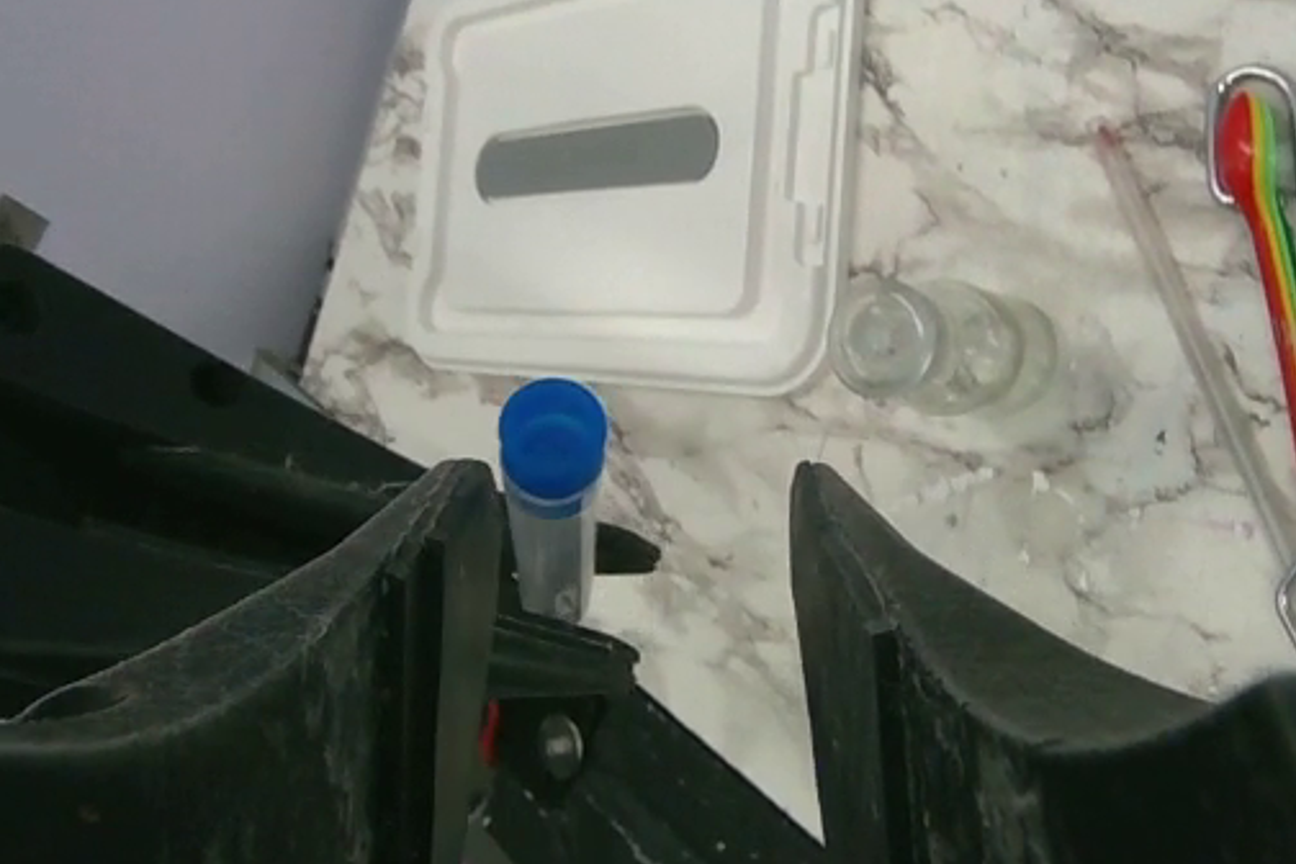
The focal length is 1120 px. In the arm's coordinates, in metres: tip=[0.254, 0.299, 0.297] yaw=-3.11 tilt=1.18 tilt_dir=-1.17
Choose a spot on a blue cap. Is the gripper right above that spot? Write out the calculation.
Blue cap: pixel (556, 412)
Spot straight below the gripper: (641, 482)
Error right in the image ≈ 0.004 m
Error up in the image ≈ 0.007 m
Image right, in the arm's axes = (cos(yaw), sin(yaw)) = (cos(-3.11), sin(-3.11)) = (-1.000, -0.032)
Image up, in the arm's axes = (-sin(yaw), cos(yaw)) = (0.032, -1.000)
Move = error right × image right + error up × image up = 0.004 × (-1.000, -0.032) + 0.007 × (0.032, -1.000) = (-0.004, -0.007) m
New position = tip + move = (0.254, 0.299) + (-0.004, -0.007) = (0.250, 0.292) m
Length of the move = √((-0.004)² + (-0.007)²) = 0.008 m
Lined up (within 0.02 m)? 0.008 < 0.02, so yes
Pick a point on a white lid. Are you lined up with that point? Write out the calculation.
White lid: pixel (639, 104)
Spot straight below the gripper: (641, 482)
Error right in the image ≈ -0.247 m
Error up in the image ≈ 0.194 m
Image right, in the arm's axes = (cos(yaw), sin(yaw)) = (cos(-3.11), sin(-3.11)) = (-1.000, -0.032)
Image up, in the arm's axes = (-sin(yaw), cos(yaw)) = (0.032, -1.000)
Move = error right × image right + error up × image up = -0.247 × (-1.000, -0.032) + 0.194 × (0.032, -1.000) = (0.253, -0.186) m
New position = tip + move = (0.254, 0.299) + (0.253, -0.186) = (0.507, 0.113) m
Length of the move = √(0.253² + (-0.186)²) = 0.314 m
Lined up (within 0.02 m)? 0.314 ≥ 0.02, so no
